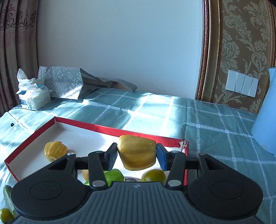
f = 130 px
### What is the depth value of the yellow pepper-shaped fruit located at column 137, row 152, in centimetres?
That's 11.9 cm.

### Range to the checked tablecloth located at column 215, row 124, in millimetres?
Close to 324 mm.

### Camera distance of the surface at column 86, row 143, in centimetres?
Close to 24.7 cm.

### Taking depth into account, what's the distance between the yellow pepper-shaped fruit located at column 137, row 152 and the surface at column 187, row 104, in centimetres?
About 36.4 cm, straight-line.

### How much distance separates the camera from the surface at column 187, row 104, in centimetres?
43.0 cm or so.

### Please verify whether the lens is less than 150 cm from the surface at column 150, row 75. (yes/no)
yes

